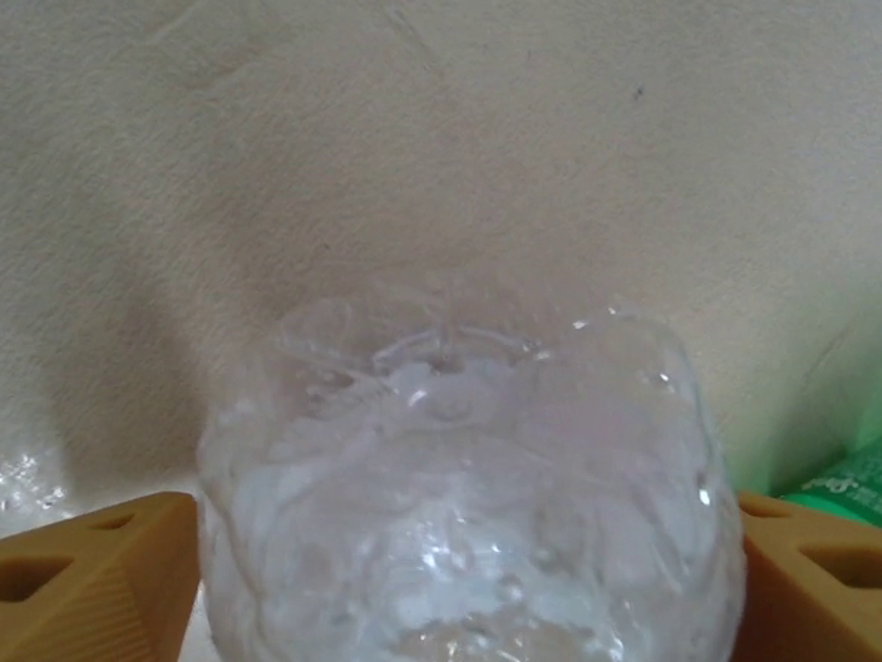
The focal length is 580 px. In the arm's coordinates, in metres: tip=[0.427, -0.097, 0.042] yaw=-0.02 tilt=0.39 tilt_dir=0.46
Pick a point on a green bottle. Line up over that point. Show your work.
Green bottle: pixel (864, 490)
Going straight down, the gripper lands at: (390, 447)
Gap right in the picture ~ 0.105 m
Gap up in the picture ~ -0.018 m
Picture right, in the arm's axes = (cos(yaw), sin(yaw)) = (cos(-0.02), sin(-0.02)) = (1.000, -0.020)
Picture up, in the arm's axes = (-sin(yaw), cos(yaw)) = (0.020, 1.000)
Move = gap right * picture right + gap up * picture up = 0.105 * (1.000, -0.020) + (-0.018) * (0.020, 1.000) = (0.105, -0.020) m
New position = tip + move = (0.427, -0.097) + (0.105, -0.020) = (0.532, -0.117) m
Distance to move = sqrt(0.105**2 + (-0.020)**2) = 0.107 m
Lined up before the move (within 0.02 m)? 0.107 >= 0.02, so no
